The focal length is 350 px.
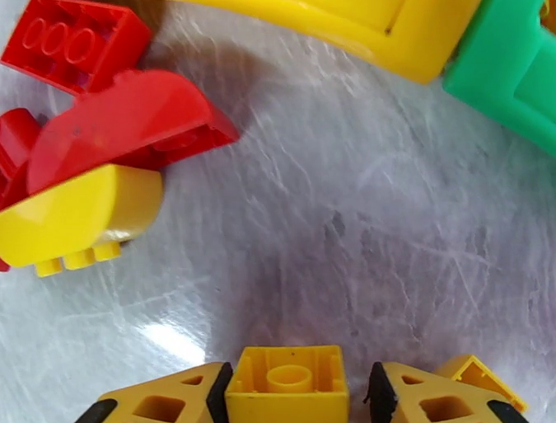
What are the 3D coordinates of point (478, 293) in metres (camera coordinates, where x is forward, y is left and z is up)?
(0.102, -0.069, -0.029)

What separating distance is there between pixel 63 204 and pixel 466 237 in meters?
0.124

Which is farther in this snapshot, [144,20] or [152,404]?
[144,20]

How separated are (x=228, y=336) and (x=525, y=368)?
118mm

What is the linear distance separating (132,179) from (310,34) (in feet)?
0.198

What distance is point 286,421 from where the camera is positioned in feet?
0.240

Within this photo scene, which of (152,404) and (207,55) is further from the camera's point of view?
(207,55)

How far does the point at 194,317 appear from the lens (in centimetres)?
11.2

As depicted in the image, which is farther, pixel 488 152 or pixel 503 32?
pixel 488 152

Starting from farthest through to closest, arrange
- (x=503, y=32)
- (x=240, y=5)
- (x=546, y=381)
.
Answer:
1. (x=546, y=381)
2. (x=240, y=5)
3. (x=503, y=32)

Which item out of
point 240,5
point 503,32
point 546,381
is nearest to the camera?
point 503,32

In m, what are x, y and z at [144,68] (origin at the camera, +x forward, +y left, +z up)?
(0.111, 0.049, 0.051)

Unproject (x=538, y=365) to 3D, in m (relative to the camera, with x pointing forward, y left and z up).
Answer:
(0.100, -0.106, -0.065)

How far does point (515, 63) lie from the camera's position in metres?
0.059

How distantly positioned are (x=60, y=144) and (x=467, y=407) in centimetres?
12.3

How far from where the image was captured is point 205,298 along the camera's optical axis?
0.111 m

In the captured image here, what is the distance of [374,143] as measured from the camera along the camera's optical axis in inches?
4.10

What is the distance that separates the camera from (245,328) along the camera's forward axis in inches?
4.34

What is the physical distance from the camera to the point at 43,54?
0.093 meters

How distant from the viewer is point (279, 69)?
10.6 cm

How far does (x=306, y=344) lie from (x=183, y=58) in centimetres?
10.5

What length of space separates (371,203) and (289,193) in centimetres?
2.6

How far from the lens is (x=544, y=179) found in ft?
0.321
